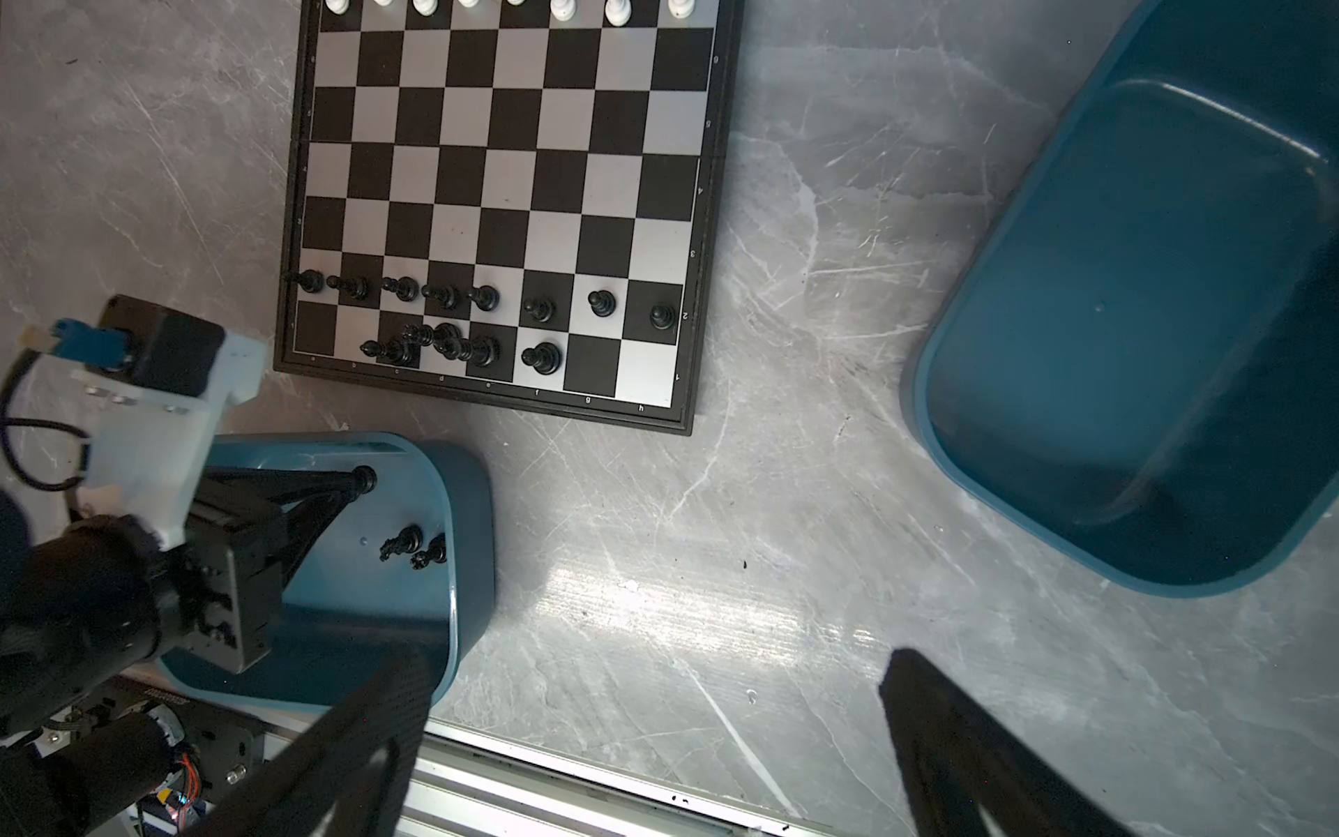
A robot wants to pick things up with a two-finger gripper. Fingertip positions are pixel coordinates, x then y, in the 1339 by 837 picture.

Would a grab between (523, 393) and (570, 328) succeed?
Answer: Yes

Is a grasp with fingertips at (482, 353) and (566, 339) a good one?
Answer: No

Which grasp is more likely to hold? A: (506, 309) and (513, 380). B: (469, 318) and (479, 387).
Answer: B

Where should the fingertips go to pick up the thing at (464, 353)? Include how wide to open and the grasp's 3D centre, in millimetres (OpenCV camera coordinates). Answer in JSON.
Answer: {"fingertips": [[476, 375], [479, 327]], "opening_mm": 29, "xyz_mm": [-114, -32, 303]}

